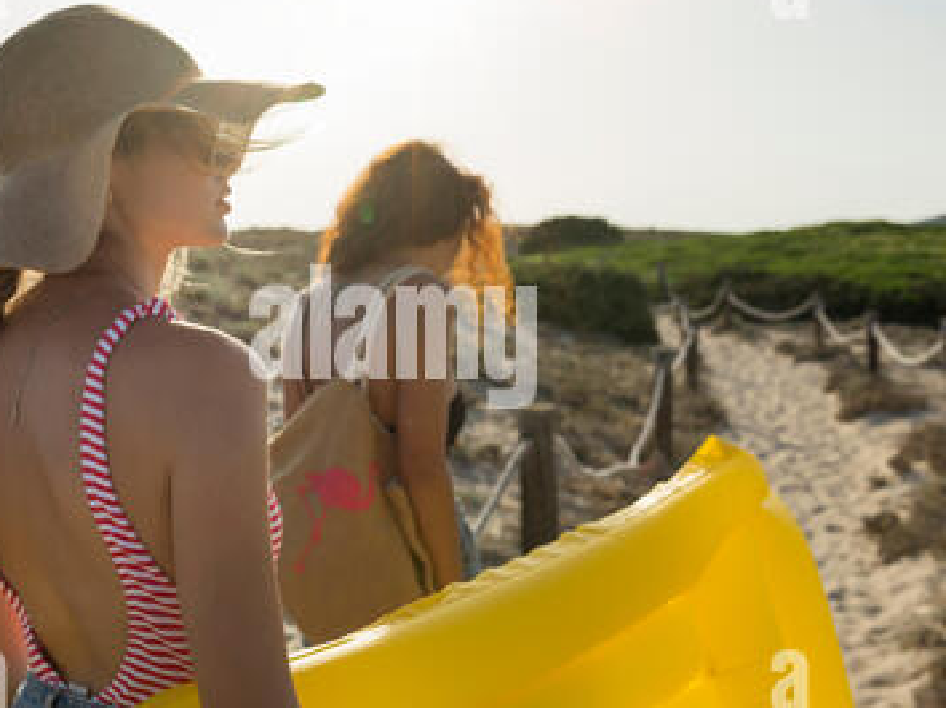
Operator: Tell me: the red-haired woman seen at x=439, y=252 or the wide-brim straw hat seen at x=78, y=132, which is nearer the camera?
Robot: wide-brim straw hat
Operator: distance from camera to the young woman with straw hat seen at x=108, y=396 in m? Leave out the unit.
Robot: 1.33
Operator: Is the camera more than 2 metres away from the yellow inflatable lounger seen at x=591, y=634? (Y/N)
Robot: N
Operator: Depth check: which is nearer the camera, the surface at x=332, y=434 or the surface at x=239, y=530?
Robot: surface at x=239, y=530
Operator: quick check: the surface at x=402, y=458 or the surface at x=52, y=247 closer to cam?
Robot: surface at x=52, y=247
